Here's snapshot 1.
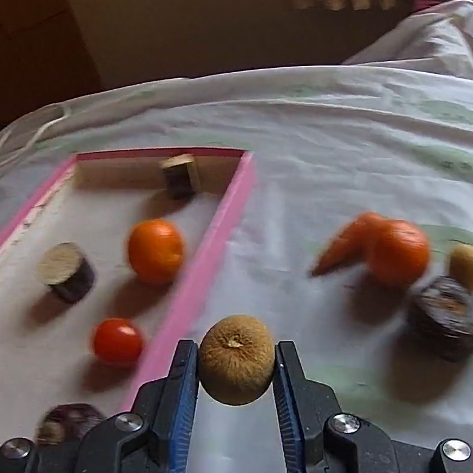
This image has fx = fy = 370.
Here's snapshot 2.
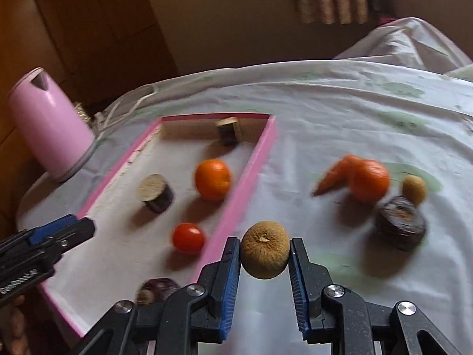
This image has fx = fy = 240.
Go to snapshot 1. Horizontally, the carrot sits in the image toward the right.
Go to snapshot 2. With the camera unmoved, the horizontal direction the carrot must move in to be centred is left.
